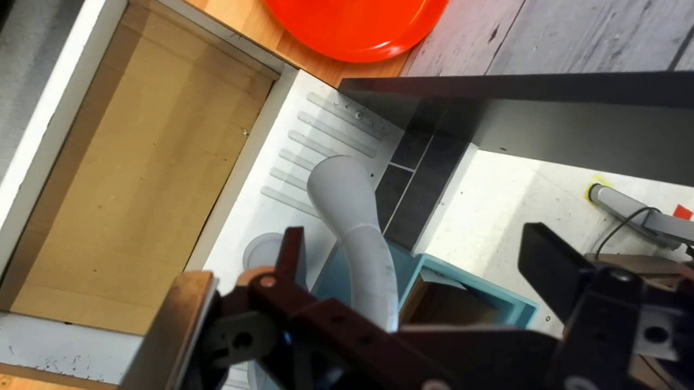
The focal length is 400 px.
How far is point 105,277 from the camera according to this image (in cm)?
41.7

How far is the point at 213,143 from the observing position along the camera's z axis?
42.4cm

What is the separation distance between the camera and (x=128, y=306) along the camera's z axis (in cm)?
43.5

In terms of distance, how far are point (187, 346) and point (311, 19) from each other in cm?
29.1

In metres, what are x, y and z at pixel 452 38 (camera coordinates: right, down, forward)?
(0.082, -0.122, 0.307)

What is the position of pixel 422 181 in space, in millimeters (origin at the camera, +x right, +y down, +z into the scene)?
(60, -12, 316)

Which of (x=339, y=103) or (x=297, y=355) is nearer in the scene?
(x=297, y=355)

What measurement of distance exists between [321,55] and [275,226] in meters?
0.16

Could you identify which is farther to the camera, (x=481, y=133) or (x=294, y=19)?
(x=294, y=19)

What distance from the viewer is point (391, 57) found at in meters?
0.33

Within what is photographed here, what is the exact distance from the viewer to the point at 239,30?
314 millimetres

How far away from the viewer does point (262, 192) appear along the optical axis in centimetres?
35.3

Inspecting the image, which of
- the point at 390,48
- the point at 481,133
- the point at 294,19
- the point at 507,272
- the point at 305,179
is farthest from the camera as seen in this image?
the point at 507,272

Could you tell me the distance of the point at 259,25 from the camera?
0.32 meters

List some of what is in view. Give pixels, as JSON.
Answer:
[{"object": "spout", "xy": [345, 190]}]

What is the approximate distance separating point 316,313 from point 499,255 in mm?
1203

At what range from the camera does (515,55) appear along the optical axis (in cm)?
23.7

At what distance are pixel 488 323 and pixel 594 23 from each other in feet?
0.61
